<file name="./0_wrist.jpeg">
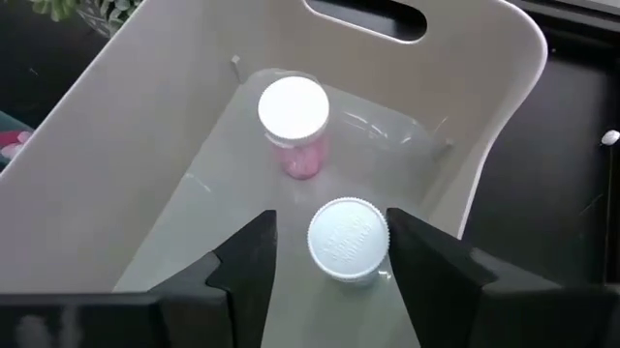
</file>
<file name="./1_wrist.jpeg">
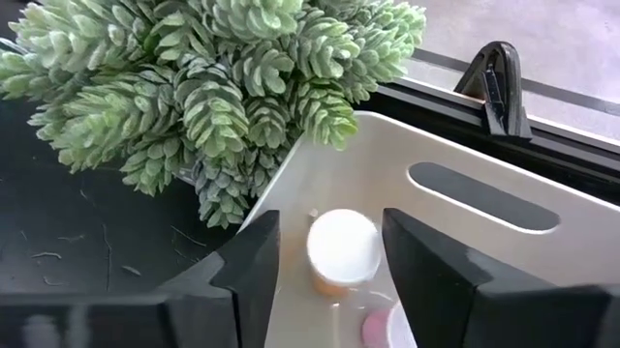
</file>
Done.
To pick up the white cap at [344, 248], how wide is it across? 2.4 cm
